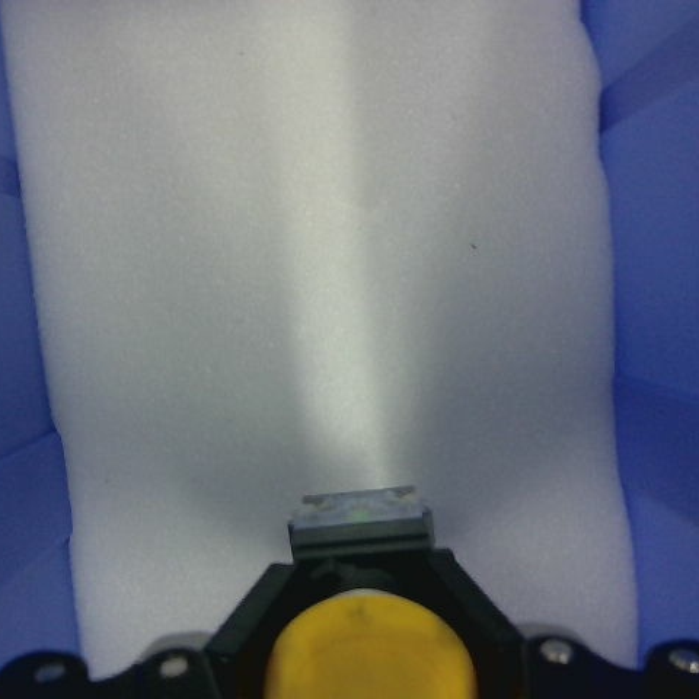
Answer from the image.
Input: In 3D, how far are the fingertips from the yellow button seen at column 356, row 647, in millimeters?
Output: approx 41 mm
